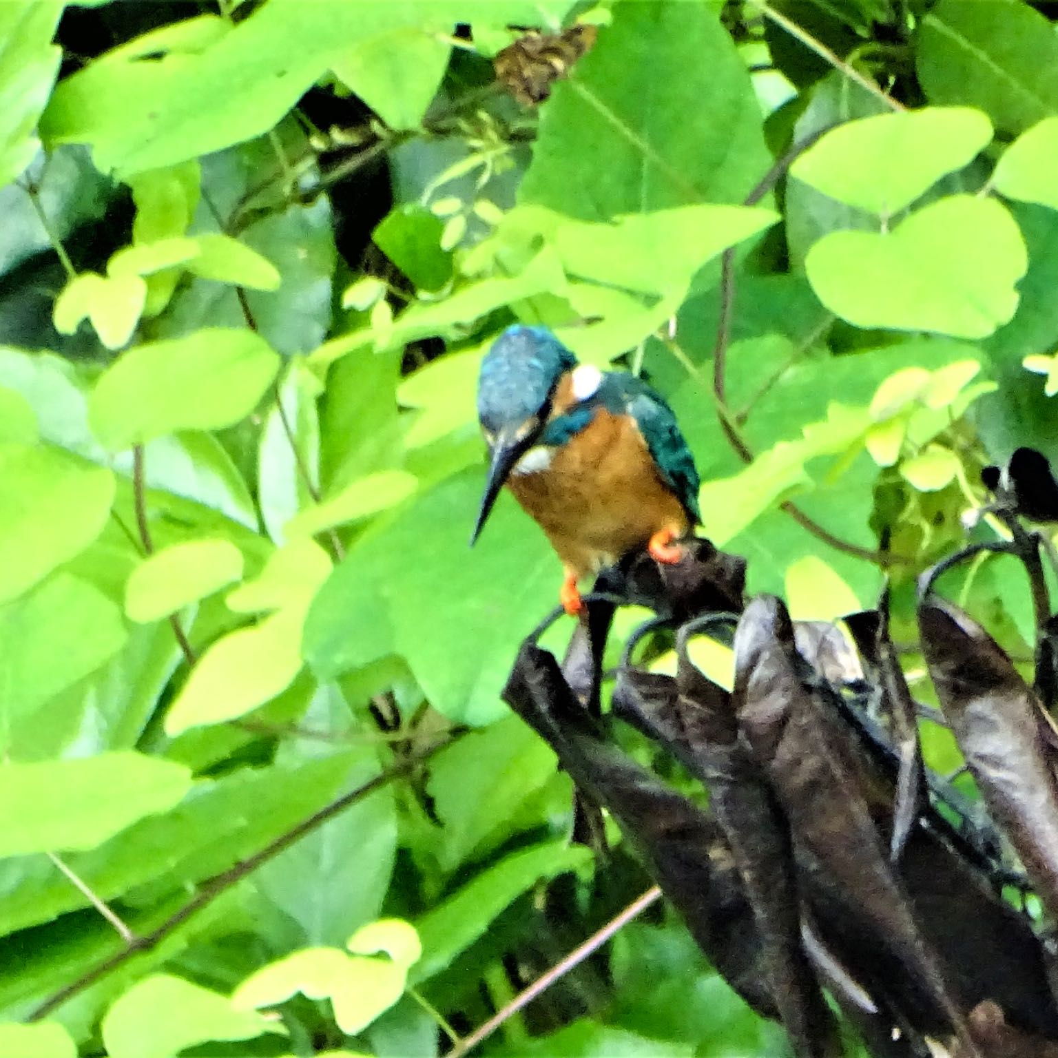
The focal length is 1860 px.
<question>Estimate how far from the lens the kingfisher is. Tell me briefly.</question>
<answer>Close to 61.2 cm.</answer>
